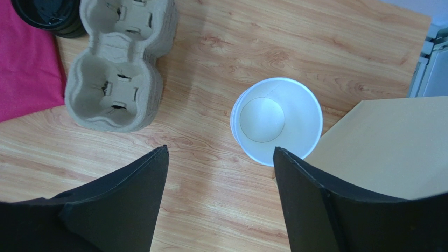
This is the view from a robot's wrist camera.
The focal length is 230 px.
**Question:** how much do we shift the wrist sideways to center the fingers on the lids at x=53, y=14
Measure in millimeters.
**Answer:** left by 246 mm

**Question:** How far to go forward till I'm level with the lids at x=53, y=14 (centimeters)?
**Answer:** 25.1 cm

